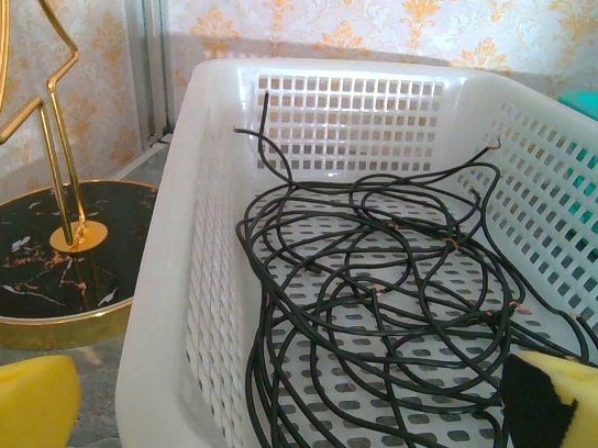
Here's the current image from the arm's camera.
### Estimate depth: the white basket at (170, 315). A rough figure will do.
I'd estimate 0.12 m.

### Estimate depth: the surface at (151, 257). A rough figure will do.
I'd estimate 0.14 m.

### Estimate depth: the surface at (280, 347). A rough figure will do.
I'd estimate 0.22 m.

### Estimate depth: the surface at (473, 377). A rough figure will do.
I'd estimate 0.23 m.

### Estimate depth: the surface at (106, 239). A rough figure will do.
I'd estimate 0.28 m.

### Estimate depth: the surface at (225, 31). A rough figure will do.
I'd estimate 0.48 m.

